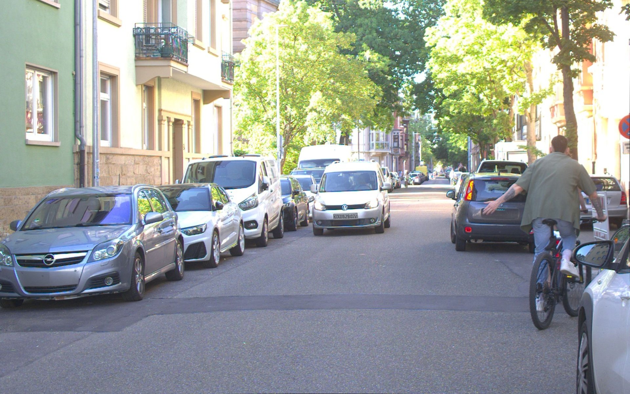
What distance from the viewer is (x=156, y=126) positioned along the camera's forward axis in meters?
32.5

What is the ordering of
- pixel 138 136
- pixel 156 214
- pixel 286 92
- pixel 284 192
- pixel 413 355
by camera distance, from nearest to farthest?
pixel 413 355, pixel 156 214, pixel 284 192, pixel 138 136, pixel 286 92

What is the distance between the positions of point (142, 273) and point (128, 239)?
0.45m

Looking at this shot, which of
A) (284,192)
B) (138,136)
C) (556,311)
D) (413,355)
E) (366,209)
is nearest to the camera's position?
(413,355)

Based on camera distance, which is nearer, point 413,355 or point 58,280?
point 413,355

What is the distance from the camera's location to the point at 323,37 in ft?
204

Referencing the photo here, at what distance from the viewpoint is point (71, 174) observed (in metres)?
24.7

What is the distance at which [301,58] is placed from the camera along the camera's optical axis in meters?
60.7

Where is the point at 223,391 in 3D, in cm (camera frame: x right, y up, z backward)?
(-63, -139, -796)

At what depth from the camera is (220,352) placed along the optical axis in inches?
377

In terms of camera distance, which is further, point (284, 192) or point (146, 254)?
point (284, 192)

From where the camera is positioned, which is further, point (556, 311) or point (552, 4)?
point (552, 4)

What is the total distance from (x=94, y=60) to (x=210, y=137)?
1299 centimetres

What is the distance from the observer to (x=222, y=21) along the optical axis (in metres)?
36.6

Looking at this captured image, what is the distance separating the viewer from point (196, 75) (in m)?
34.0

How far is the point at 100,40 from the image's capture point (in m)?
26.7

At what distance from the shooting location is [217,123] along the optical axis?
131 feet

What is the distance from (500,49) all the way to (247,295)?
38687mm

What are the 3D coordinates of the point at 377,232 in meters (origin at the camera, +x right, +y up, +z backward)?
(1.58, -0.96, -27.49)

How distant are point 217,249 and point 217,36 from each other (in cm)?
1777

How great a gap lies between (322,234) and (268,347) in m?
18.0

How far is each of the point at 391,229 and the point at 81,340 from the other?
58.8 feet

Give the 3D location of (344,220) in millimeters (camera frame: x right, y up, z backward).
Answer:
(771, -673, -27634)
